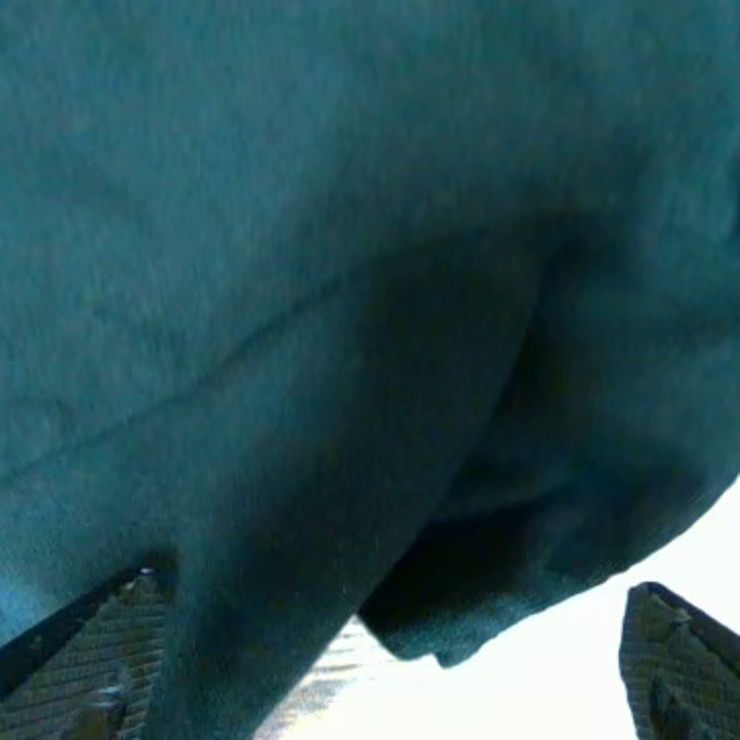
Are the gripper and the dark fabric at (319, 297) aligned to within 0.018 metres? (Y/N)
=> N.
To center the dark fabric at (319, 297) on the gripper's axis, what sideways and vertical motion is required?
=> 0.012 metres left, then 0.035 metres up.
